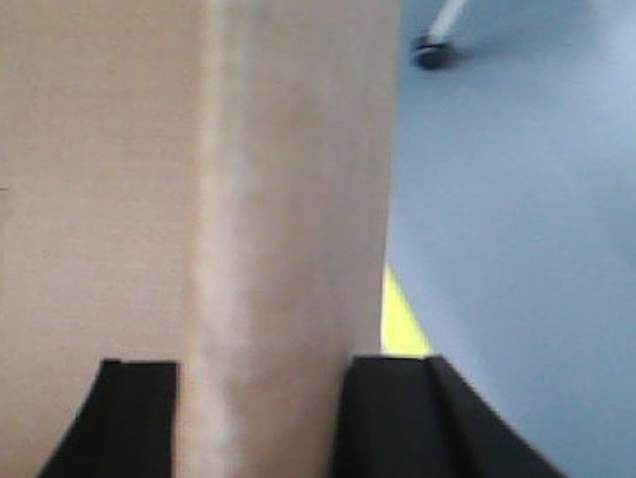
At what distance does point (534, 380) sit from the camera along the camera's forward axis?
107.8 cm

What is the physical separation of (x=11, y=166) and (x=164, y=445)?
0.261m

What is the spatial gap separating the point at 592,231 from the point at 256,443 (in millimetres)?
1038

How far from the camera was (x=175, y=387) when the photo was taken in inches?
4.20

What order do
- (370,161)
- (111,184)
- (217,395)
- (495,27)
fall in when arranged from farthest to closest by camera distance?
(495,27) > (111,184) > (370,161) > (217,395)

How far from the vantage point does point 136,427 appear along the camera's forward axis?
0.099m

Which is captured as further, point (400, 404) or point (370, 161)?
point (370, 161)

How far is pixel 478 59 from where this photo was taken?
3.622ft

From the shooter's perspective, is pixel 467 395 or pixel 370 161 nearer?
pixel 467 395

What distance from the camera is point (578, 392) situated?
1.061 metres

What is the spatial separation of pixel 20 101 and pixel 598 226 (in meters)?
0.859

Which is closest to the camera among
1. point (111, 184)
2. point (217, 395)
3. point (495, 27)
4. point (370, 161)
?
point (217, 395)

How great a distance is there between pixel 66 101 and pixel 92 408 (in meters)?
0.243

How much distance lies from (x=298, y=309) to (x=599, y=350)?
39.62 inches

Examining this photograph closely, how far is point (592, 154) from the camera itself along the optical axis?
3.570 feet

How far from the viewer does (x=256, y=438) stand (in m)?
0.087

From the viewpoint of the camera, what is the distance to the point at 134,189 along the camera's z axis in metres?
0.318

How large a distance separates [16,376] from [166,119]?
112 mm

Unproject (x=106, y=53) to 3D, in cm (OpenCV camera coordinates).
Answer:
(-7.9, -6.9, 31.9)

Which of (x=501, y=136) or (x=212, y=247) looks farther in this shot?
(x=501, y=136)

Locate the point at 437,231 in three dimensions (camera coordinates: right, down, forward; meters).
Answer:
(0.147, -0.009, 1.091)

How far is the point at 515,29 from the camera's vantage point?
107.7 centimetres

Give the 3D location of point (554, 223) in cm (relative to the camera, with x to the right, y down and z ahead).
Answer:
(28.4, -2.0, 107.9)
